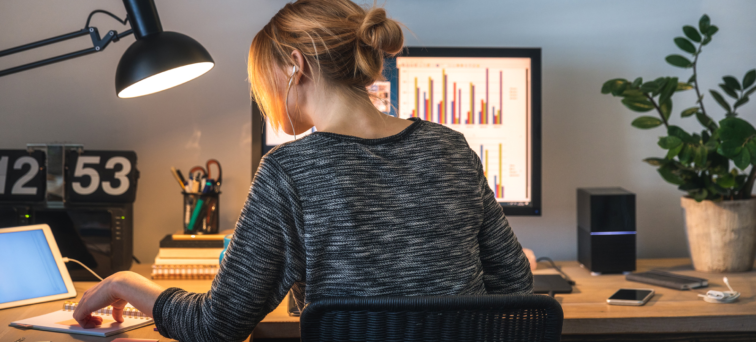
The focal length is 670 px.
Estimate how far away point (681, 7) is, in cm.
167.9
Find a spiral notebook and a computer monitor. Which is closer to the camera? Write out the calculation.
Spiral notebook: pixel (73, 327), depth: about 108.0 cm
Computer monitor: pixel (470, 110), depth: about 149.7 cm
Compare the depths: 108.0 < 149.7
Closer to the camera: spiral notebook
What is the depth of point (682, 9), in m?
1.68
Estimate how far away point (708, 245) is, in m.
1.49
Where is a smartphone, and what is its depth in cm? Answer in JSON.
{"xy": [631, 296], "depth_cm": 127.9}
